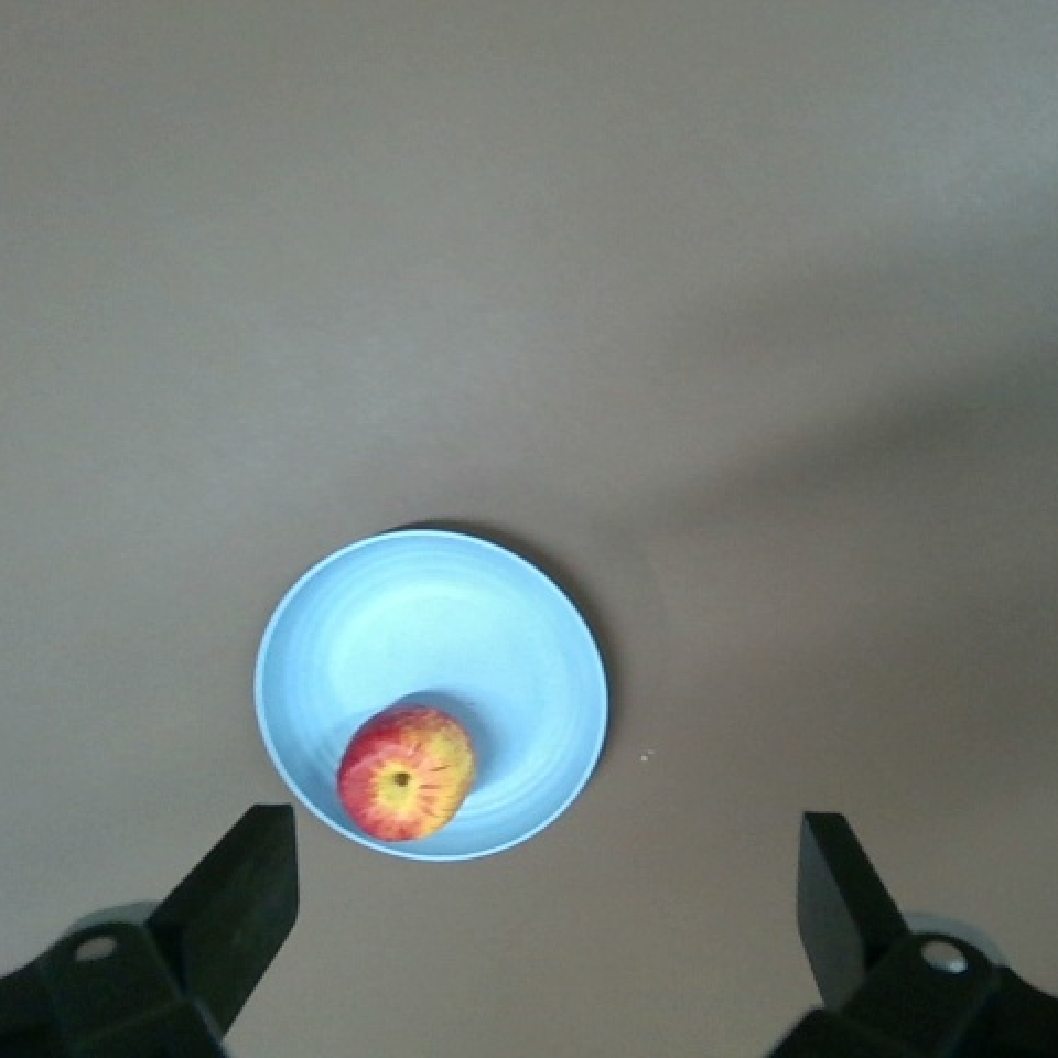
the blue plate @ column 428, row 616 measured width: 198 millimeters
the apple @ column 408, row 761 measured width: 75 millimeters
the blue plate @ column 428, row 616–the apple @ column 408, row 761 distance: 84 millimeters
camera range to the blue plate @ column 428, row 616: 493 millimeters
